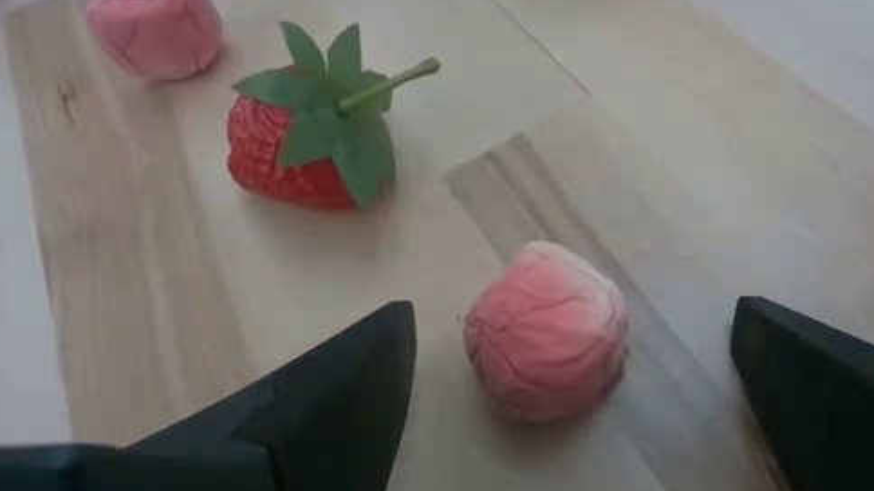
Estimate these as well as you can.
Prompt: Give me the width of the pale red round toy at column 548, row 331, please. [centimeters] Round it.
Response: 3

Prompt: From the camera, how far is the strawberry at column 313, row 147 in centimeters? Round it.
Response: 12

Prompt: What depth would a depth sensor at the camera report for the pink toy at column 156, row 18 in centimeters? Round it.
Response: 15

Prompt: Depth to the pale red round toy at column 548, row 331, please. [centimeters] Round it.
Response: 10

